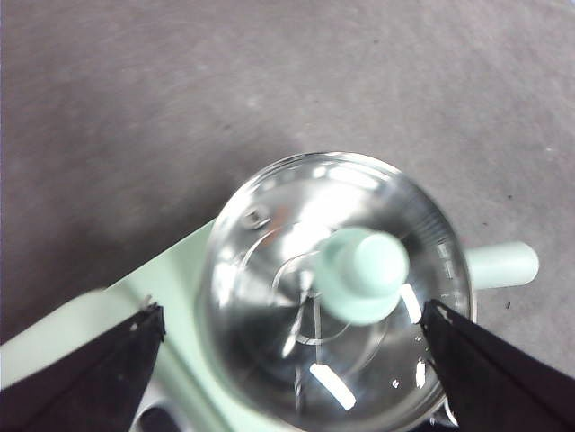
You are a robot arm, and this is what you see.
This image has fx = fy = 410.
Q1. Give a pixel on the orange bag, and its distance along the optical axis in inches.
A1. No orange bag in view, so I can't say.

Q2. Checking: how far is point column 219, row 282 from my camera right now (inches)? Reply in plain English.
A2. 8.4 in, roughly.

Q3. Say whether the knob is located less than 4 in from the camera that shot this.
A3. No

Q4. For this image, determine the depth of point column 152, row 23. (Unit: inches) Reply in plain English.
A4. The depth is 16.8 in.

